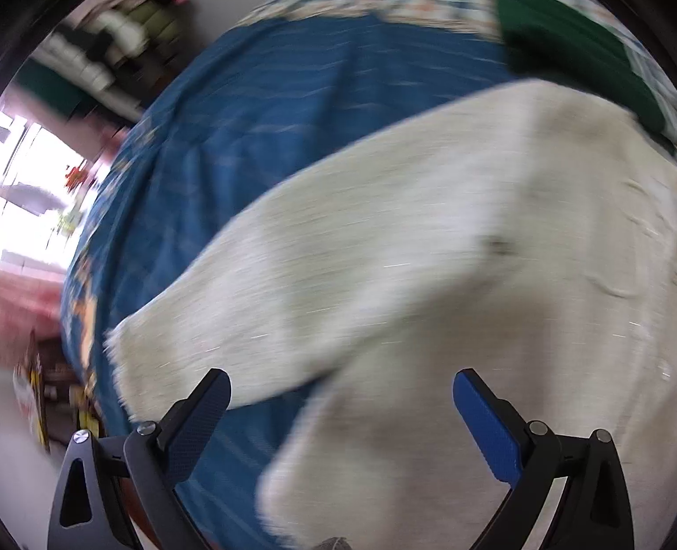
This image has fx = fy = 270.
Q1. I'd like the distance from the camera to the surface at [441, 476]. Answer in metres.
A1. About 0.137 m.

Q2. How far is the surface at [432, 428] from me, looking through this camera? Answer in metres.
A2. Looks like 0.151 m.

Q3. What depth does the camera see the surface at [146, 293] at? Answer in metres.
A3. 0.267 m.

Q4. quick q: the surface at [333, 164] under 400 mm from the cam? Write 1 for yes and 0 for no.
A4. 1

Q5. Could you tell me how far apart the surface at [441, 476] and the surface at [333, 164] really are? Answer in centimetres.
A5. The distance is about 26.2 cm.

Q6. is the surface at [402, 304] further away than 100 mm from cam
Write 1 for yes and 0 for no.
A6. 1

